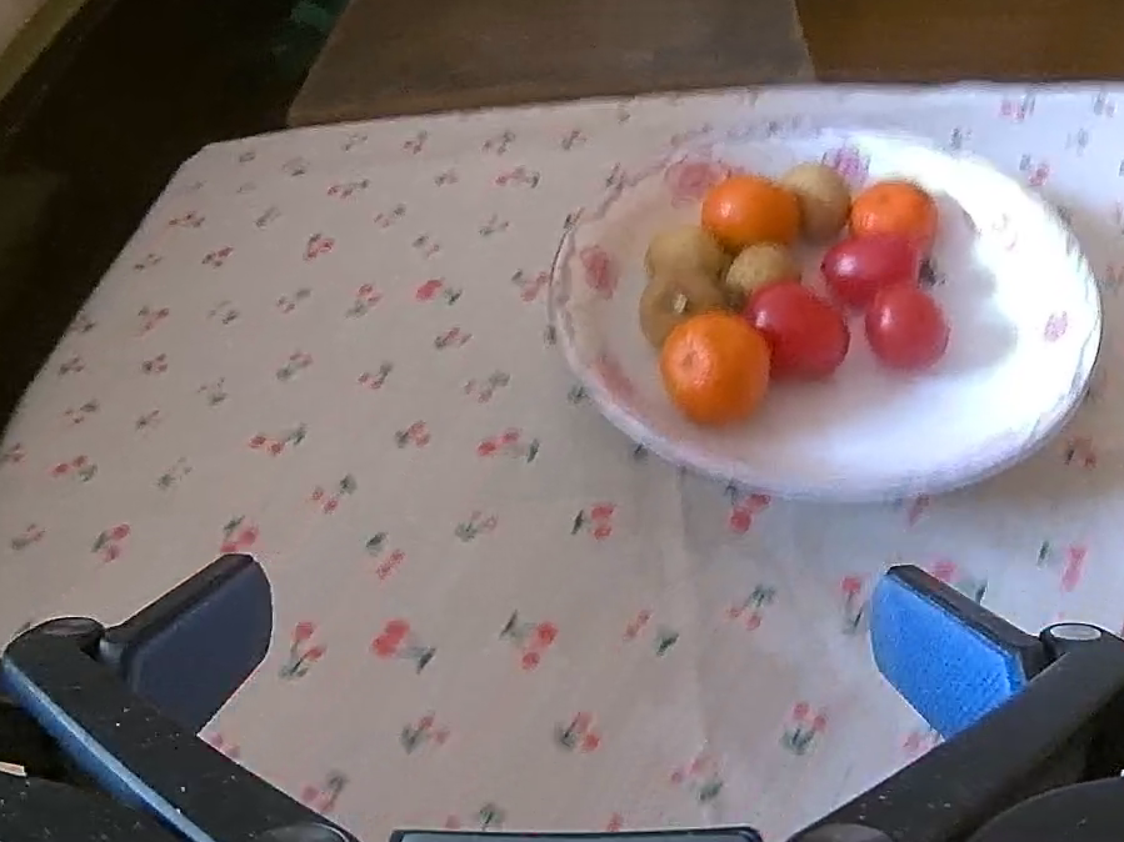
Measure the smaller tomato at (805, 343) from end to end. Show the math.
Actual size ≈ 3.3 cm
Edges: (778, 283), (822, 378)
Size in pixels = √((822 - 778)² + (378 - 283)²) = 105 px
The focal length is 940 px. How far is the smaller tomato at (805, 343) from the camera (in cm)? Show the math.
Depth = focal length · actual size / size in pixels = 940 · 3.3 / 105 = 29.5 cm
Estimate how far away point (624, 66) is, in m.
0.463
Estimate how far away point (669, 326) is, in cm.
31.0
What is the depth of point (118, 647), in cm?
9.8
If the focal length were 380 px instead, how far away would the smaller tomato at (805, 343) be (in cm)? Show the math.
Depth = focal length · actual size / size in pixels = 380 · 3.3 / 105 = 11.9 cm
